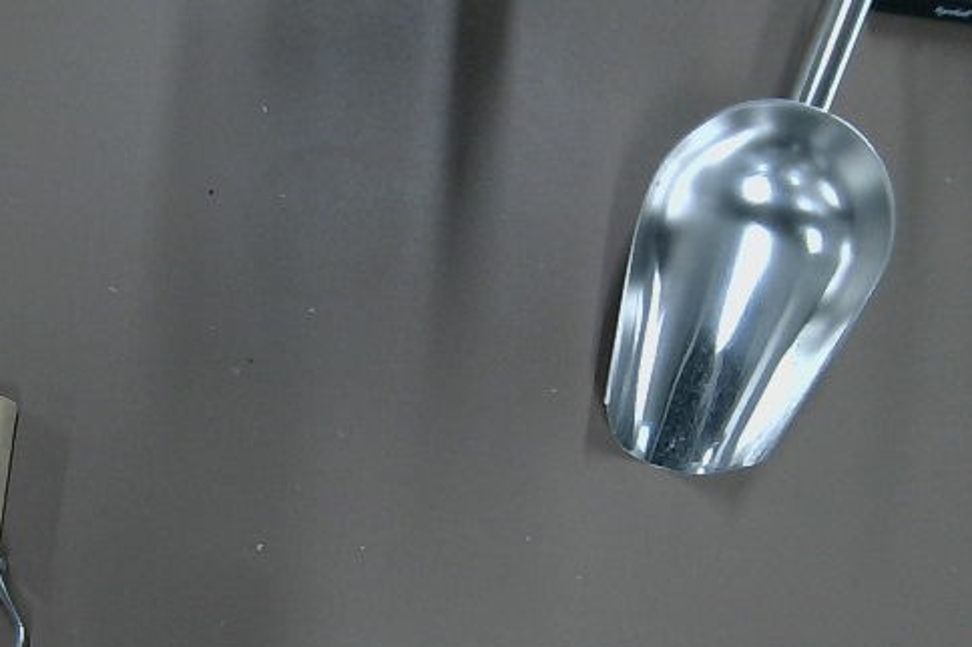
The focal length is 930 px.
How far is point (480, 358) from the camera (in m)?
0.40
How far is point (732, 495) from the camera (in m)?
0.40
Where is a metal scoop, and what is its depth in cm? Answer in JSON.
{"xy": [762, 244], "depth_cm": 37.9}
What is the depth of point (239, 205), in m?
0.41
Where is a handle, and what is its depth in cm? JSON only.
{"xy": [824, 69], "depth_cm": 36.7}
